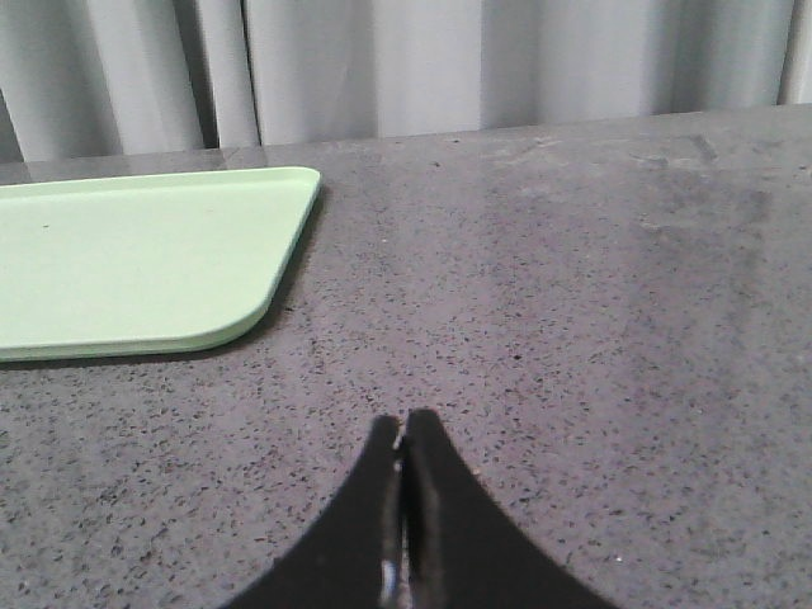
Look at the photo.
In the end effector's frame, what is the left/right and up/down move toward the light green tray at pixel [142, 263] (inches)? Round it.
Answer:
7 in left; 2 in down.
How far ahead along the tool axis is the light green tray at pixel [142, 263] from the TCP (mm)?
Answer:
~276 mm.
